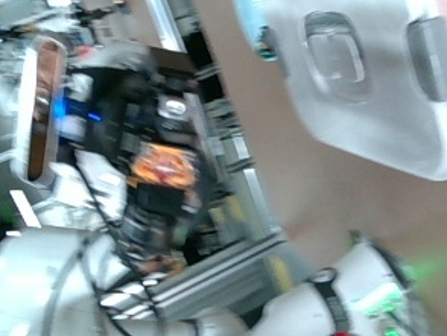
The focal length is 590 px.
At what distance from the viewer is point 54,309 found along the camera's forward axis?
771 millimetres

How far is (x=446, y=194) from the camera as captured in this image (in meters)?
0.788

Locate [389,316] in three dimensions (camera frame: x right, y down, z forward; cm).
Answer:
(31.4, 28.1, 108.6)

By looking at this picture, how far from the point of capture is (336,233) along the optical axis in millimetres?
1282

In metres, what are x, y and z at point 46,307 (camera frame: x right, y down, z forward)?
(-0.223, 0.178, 0.766)

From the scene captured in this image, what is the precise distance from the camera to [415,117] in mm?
493

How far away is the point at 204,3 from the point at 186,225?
111.8 centimetres

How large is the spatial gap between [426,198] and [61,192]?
575 millimetres

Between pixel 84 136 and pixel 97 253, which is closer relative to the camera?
pixel 84 136

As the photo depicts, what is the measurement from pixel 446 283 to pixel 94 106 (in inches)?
26.82

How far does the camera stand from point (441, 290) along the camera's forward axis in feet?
3.032

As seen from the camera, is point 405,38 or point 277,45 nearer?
point 405,38

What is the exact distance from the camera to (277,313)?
1.076 m

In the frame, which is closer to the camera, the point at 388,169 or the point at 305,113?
the point at 305,113

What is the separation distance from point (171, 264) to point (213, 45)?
116.3 centimetres

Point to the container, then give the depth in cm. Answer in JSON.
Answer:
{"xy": [400, 40], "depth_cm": 46.5}

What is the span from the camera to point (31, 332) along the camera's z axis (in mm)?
780

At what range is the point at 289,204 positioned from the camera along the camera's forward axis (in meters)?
1.543
